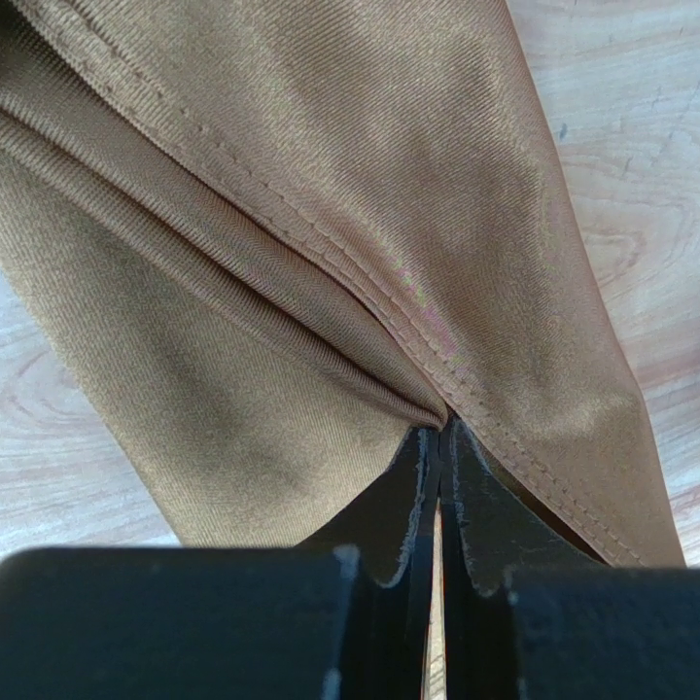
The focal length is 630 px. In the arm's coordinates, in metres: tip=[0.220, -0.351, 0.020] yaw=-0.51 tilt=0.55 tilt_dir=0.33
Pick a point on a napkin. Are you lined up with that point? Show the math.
Napkin: pixel (294, 248)
Where the gripper would land: (422, 411)
Gap right in the picture ≈ -0.027 m
Gap up in the picture ≈ 0.047 m
Picture right, in the arm's axes = (cos(yaw), sin(yaw)) = (cos(-0.51), sin(-0.51)) = (0.873, -0.488)
Picture up, in the arm's axes = (-sin(yaw), cos(yaw)) = (0.488, 0.873)
Move = gap right × picture right + gap up × picture up = -0.027 × (0.873, -0.488) + 0.047 × (0.488, 0.873) = (-0.001, 0.054) m
Target = tip + move = (0.220, -0.351) + (-0.001, 0.054) = (0.219, -0.297) m
Distance to move = √((-0.001)² + 0.054²) = 0.054 m
Lined up (within 0.02 m)? 0.054 ≥ 0.02, so no
